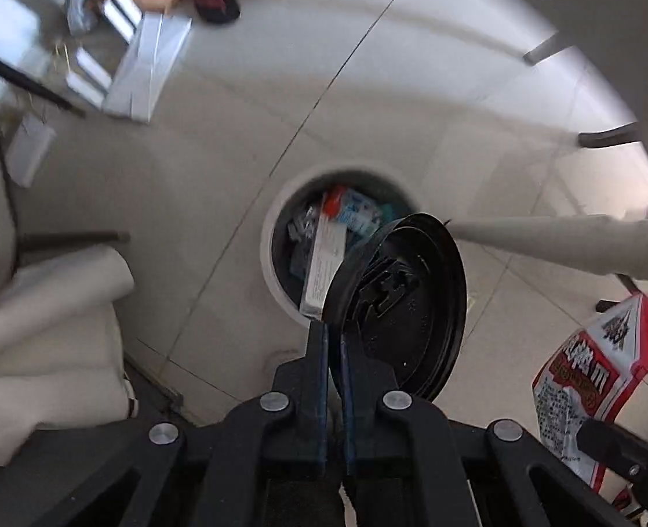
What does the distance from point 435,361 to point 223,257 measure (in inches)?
25.14

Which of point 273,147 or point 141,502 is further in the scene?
point 273,147

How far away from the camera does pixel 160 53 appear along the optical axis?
644mm

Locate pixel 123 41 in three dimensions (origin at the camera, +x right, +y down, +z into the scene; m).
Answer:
(-0.502, -0.534, 0.643)

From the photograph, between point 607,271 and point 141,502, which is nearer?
point 141,502

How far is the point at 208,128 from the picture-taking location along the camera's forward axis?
27.75 inches

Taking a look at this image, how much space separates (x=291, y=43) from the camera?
703 mm

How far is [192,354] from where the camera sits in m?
0.750

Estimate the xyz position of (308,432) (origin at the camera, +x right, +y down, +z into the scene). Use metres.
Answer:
(-0.004, 0.038, 0.073)

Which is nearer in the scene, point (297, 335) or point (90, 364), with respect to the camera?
point (90, 364)

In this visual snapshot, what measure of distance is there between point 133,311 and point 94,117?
18.63 inches

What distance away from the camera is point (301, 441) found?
0.233ft

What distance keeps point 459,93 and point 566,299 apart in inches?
25.64

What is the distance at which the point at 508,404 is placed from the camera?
33.85 inches

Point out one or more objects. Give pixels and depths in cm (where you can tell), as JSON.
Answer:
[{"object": "packet", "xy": [593, 372]}, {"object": "white trash bin", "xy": [282, 291], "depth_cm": 48.8}, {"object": "round black plastic lid", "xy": [399, 303], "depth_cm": 15.9}]

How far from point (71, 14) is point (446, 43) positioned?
930mm

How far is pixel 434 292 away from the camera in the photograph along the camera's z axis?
168 mm

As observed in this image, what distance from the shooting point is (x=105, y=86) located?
622 millimetres
